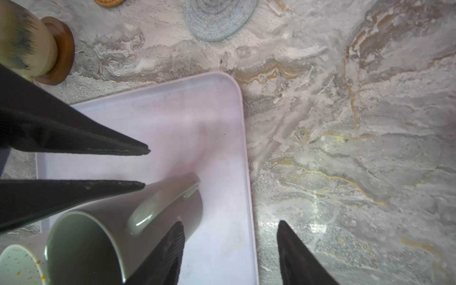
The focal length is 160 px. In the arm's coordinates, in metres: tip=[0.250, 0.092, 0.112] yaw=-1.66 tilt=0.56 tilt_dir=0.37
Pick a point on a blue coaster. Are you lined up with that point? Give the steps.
Blue coaster: pixel (219, 17)
Going straight down, the gripper lands at: (250, 190)
Error right in the image ~ -0.040 m
Error up in the image ~ 0.196 m
Image right, in the arm's axes = (cos(yaw), sin(yaw)) = (cos(-1.66), sin(-1.66)) = (-0.089, -0.996)
Image up, in the arm's axes = (-sin(yaw), cos(yaw)) = (0.996, -0.089)
Move = error right * image right + error up * image up = -0.040 * (-0.089, -0.996) + 0.196 * (0.996, -0.089) = (0.199, 0.022) m
Goal = tip + move = (0.250, 0.092) + (0.199, 0.022) = (0.449, 0.114) m
Distance to move = sqrt(0.199**2 + 0.022**2) = 0.200 m
Lined up (within 0.02 m)? 0.200 >= 0.02, so no
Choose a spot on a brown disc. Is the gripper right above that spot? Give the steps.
Brown disc: pixel (63, 49)
Going straight down, the gripper lands at: (250, 190)
Error right in the image ~ -0.317 m
Error up in the image ~ 0.198 m
Image right, in the arm's axes = (cos(yaw), sin(yaw)) = (cos(-1.66), sin(-1.66)) = (-0.089, -0.996)
Image up, in the arm's axes = (-sin(yaw), cos(yaw)) = (0.996, -0.089)
Move = error right * image right + error up * image up = -0.317 * (-0.089, -0.996) + 0.198 * (0.996, -0.089) = (0.225, 0.298) m
Goal = tip + move = (0.250, 0.092) + (0.225, 0.298) = (0.475, 0.390) m
Distance to move = sqrt(0.225**2 + 0.298**2) = 0.373 m
Lined up (within 0.02 m)? 0.373 >= 0.02, so no
